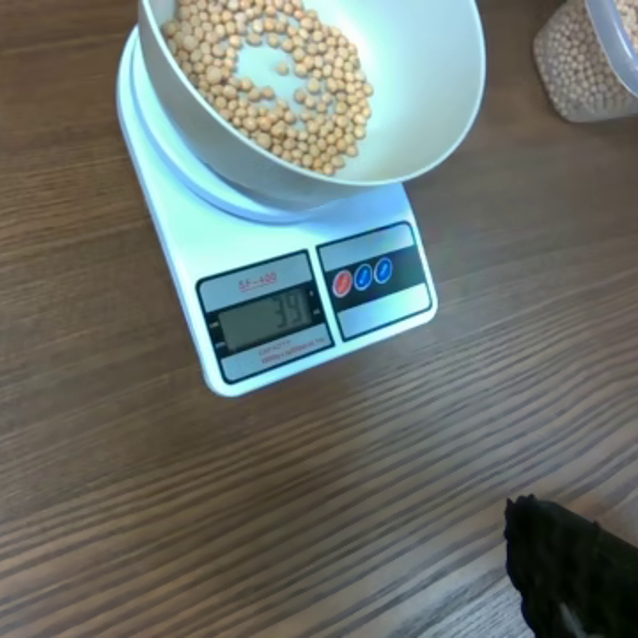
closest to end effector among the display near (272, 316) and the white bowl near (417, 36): The display.
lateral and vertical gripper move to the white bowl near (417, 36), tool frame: Right 3.4 inches; up 2.9 inches.
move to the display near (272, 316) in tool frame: Right 0.3 inches; down 2.3 inches; forward 7.9 inches.
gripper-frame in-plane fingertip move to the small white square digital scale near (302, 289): Right 1.0 inches; down 1.9 inches.
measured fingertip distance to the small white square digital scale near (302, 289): 8.7 inches.
